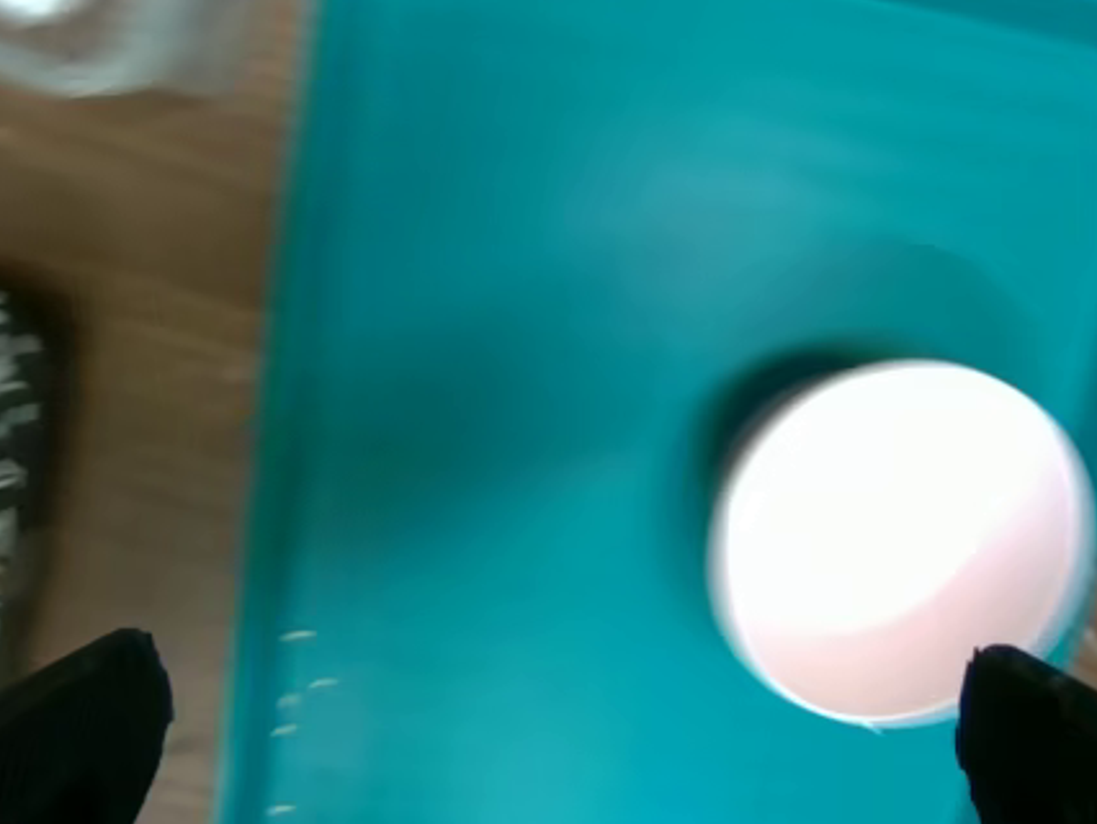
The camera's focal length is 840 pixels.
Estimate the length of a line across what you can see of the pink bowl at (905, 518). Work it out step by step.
Actual size: about 12.4 cm
Edges: (735, 645), (1059, 429)
Size in the image = sqrt((1059 - 735)^2 + (645 - 429)^2) = 389 px
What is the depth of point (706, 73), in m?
0.28
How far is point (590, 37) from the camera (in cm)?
27.1
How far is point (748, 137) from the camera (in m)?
0.28
